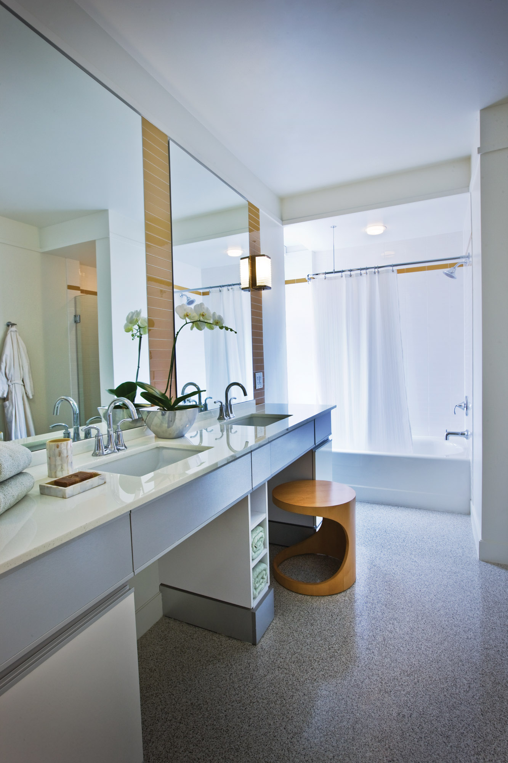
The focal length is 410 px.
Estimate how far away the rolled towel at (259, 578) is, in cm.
178.2
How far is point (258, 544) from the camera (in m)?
1.78
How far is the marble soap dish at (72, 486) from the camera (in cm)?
103.3
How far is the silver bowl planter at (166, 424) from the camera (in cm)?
170.0
